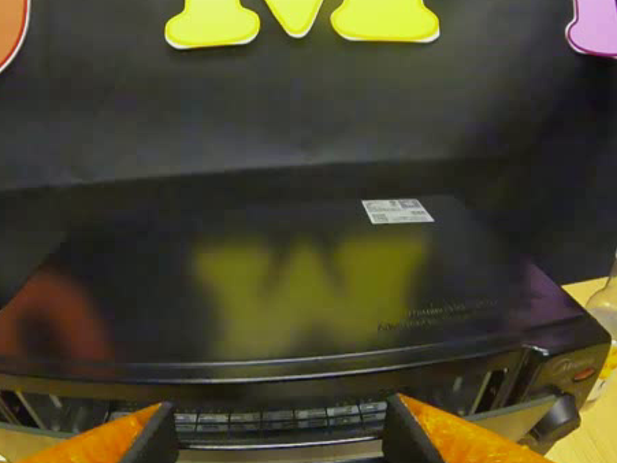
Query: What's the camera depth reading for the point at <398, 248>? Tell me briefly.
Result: Looks like 10.6 inches.
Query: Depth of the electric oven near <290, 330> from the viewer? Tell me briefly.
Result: Looks like 7.6 inches.
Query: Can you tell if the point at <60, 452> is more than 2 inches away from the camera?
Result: yes
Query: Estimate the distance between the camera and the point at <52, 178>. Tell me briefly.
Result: Roughly 19.0 inches.
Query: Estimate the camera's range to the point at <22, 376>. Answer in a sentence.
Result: The camera is 6.1 inches from the point at <22, 376>.
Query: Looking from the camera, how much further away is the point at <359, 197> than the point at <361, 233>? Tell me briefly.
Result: 10.2 inches behind.
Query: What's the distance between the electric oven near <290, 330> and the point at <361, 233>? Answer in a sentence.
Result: My estimate is 4.8 inches.
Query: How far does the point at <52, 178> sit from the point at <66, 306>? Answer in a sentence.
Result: They're about 14.0 inches apart.
